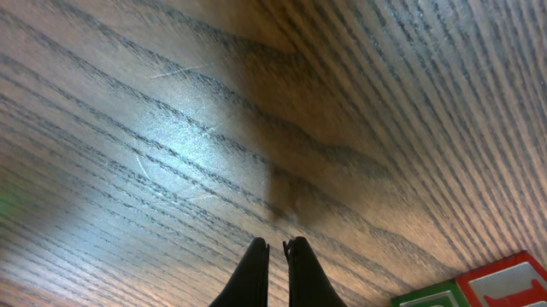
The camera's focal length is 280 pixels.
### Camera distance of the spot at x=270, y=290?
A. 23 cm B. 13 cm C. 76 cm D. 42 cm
B. 13 cm

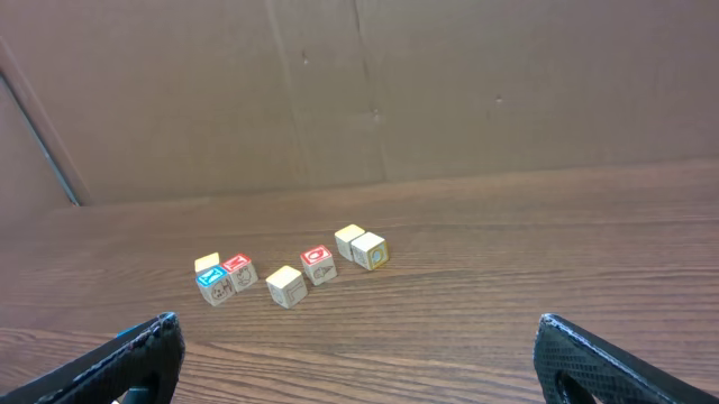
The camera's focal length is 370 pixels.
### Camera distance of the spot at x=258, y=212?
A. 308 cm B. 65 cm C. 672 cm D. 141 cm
B. 65 cm

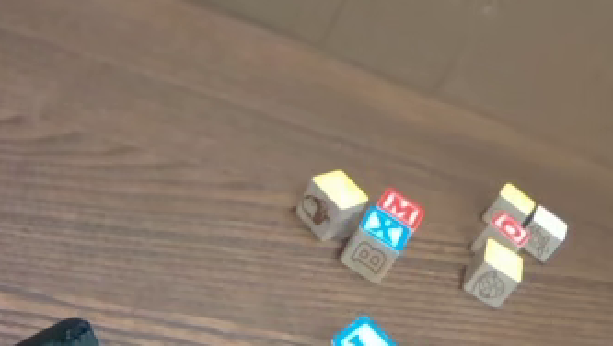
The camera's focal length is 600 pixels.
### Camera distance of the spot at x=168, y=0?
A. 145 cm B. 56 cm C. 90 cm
B. 56 cm

